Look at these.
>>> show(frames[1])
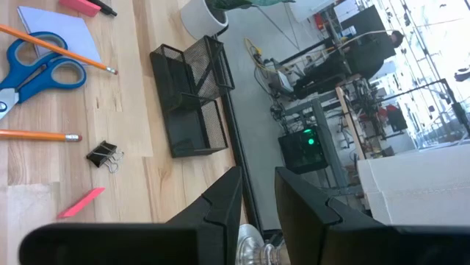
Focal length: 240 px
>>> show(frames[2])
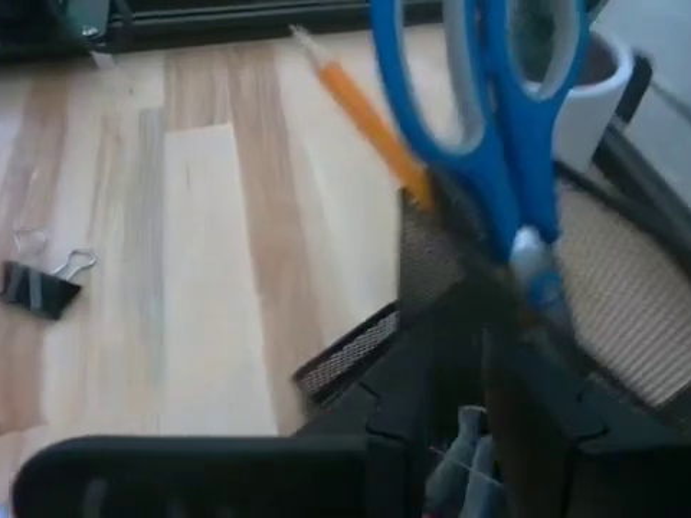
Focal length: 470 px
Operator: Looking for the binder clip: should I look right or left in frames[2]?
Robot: Left
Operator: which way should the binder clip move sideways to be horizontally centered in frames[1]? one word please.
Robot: Right
